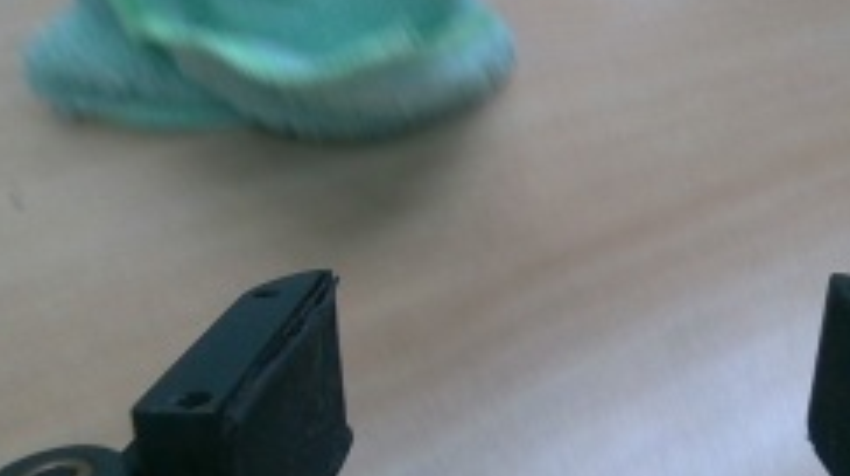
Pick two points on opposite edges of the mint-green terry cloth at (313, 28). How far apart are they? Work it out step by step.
Physical size ~ 12.5 cm
Edge pixels: (43, 28), (505, 28)
Size in pixels = 505 - 43 = 462 px
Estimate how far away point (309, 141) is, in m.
0.204
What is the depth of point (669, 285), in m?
0.181
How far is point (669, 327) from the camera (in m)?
0.175
